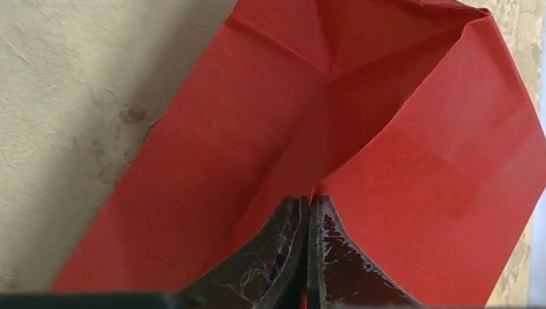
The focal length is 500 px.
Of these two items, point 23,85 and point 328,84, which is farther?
point 328,84

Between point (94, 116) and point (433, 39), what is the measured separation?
136 millimetres

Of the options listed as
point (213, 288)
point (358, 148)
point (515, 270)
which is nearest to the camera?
point (213, 288)

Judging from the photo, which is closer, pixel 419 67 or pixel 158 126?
pixel 419 67

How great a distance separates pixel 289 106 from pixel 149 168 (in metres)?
0.062

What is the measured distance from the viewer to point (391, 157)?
0.590ft

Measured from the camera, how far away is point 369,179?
17.7cm

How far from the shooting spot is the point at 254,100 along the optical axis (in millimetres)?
209

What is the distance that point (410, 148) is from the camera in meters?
0.183

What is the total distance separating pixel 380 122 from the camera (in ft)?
0.579

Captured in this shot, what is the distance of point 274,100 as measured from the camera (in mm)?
210

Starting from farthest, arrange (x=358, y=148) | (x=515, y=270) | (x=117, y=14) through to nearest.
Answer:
(x=515, y=270), (x=117, y=14), (x=358, y=148)

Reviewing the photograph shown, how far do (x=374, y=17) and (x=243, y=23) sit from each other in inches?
2.16

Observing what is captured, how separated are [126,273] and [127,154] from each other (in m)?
0.049

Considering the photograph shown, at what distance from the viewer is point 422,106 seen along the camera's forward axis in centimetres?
17.9

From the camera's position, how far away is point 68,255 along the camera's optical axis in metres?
0.218

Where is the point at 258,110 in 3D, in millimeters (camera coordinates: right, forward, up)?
(-5, 209, 18)

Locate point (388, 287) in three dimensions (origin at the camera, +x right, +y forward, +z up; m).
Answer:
(0.019, 0.080, -0.022)

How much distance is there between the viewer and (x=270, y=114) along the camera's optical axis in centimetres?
21.0

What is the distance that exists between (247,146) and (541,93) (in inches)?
13.79

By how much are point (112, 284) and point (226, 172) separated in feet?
0.201

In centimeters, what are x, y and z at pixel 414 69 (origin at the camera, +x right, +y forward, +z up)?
(5.3, 17.9, 3.2)

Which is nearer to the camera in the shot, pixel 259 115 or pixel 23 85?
pixel 23 85
